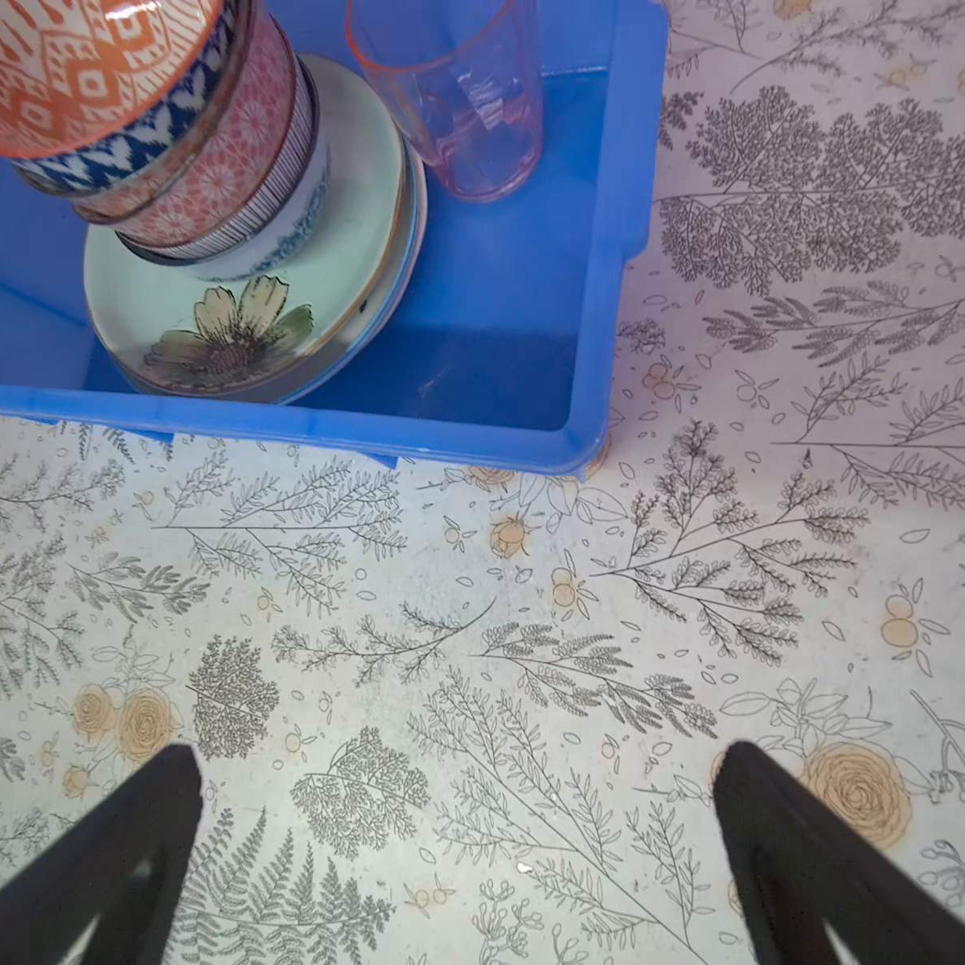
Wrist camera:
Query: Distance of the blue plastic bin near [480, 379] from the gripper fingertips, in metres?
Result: 0.219 metres
